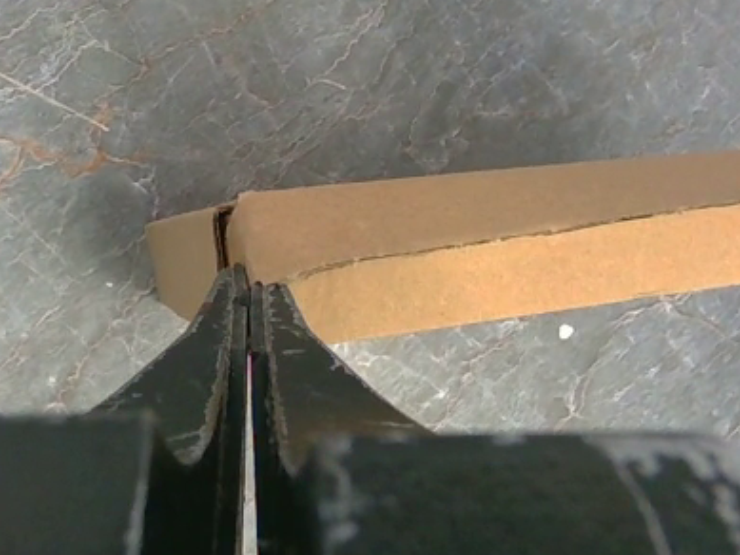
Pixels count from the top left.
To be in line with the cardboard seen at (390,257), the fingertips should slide 2.8 centimeters right.
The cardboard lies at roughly 14.6 centimeters from the camera.
